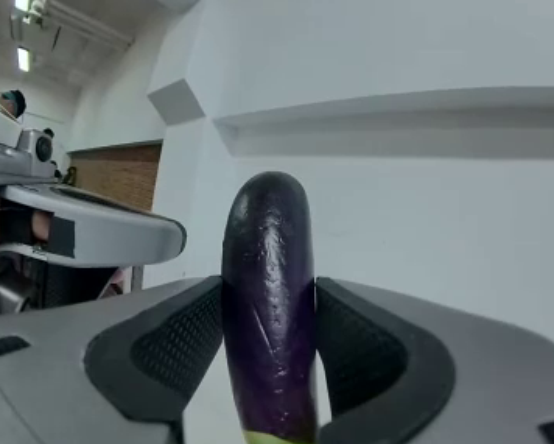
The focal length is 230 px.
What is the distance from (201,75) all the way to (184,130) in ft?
1.048

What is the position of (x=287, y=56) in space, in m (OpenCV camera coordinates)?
(0.044, -0.654, 0.785)

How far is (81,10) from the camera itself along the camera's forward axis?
1.740 metres

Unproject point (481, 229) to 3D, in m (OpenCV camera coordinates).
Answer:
(0.610, 0.056, 0.591)

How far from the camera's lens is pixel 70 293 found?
0.438 feet

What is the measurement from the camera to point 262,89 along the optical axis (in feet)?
2.815

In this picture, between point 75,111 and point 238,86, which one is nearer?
point 238,86

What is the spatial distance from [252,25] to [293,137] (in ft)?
2.058

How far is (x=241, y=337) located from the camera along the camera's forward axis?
108mm

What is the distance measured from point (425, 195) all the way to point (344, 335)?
75.3 centimetres

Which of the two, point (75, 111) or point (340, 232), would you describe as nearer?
point (340, 232)

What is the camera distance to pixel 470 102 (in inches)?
20.73

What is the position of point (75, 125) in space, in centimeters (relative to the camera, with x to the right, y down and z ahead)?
(-460.9, -192.2, 399.9)

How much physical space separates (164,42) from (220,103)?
26.38 inches

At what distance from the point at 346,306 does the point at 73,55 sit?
18.387 feet

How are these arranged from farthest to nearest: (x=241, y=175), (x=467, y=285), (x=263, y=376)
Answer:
1. (x=241, y=175)
2. (x=467, y=285)
3. (x=263, y=376)

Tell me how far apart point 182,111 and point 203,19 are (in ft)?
1.640

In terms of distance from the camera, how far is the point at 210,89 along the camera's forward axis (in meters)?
0.988

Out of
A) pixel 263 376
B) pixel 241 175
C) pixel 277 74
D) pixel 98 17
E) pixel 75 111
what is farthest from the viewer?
pixel 75 111

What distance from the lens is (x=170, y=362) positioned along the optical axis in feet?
0.259

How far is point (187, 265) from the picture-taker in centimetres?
109.5

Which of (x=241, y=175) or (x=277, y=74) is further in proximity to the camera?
(x=241, y=175)

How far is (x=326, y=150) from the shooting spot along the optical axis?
0.880 metres
